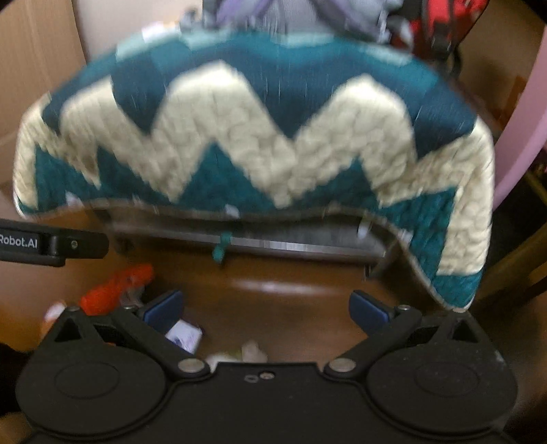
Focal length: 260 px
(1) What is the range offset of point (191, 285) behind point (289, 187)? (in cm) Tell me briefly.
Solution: Close to 19.6 centimeters.
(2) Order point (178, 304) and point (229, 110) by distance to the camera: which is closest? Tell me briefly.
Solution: Point (178, 304) is closest.
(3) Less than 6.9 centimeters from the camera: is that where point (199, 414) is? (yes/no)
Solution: yes
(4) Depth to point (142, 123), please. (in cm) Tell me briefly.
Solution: It's 21.2 centimeters away.
